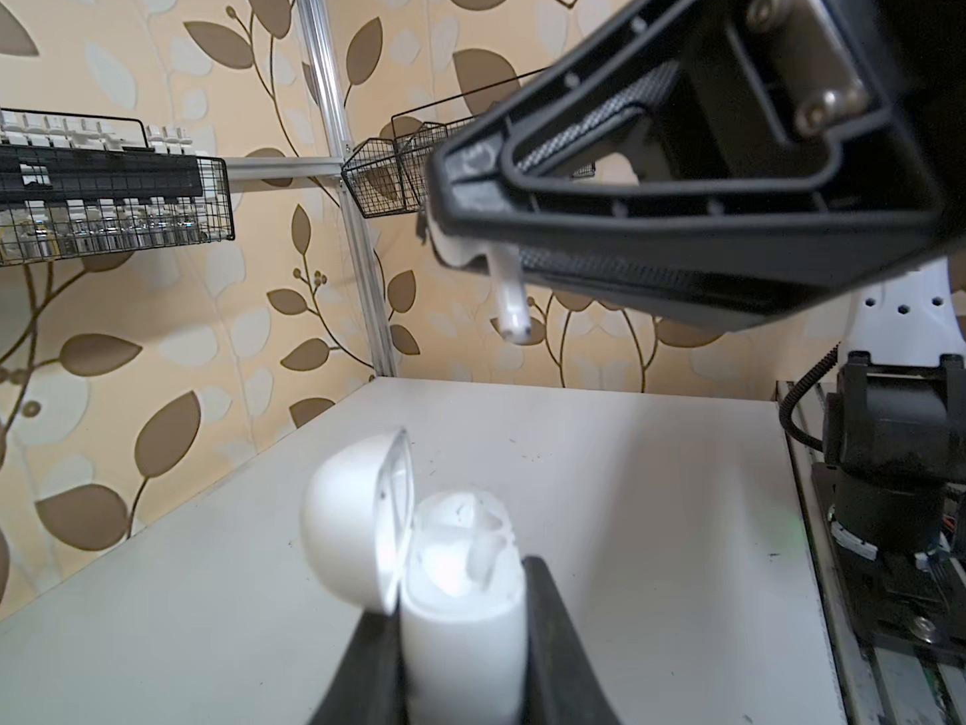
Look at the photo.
The estimated width of the lid at (358,497) is 2.0 cm.
The lid at (358,497) lies at roughly 7.6 cm from the camera.
